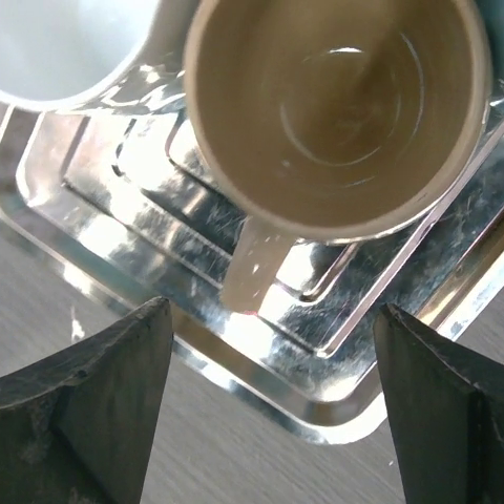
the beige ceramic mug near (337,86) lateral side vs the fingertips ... right
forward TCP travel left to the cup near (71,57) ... 11.7 cm
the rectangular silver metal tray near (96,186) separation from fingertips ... 14.8 cm
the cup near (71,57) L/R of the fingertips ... left
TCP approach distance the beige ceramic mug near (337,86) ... 10.4 cm
